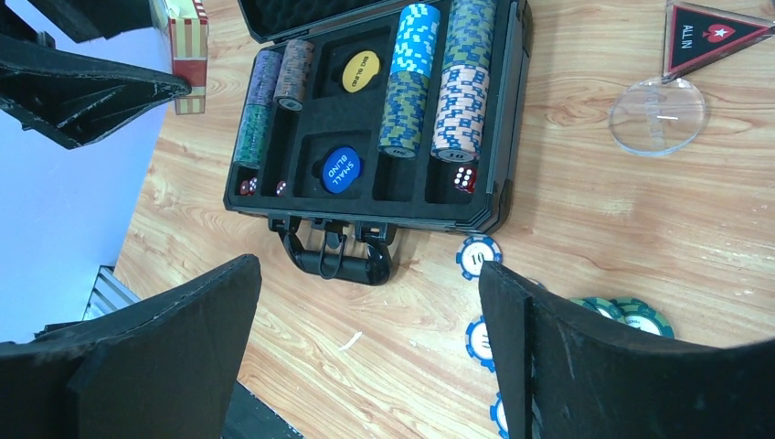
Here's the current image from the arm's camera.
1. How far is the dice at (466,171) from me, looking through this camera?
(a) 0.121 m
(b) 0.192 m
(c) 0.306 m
c
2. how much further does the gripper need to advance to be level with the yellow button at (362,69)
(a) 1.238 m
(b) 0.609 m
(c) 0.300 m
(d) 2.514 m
c
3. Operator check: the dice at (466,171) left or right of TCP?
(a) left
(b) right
b
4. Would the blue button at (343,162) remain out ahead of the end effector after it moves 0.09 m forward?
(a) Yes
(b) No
a
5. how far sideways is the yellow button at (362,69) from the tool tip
left 0.017 m
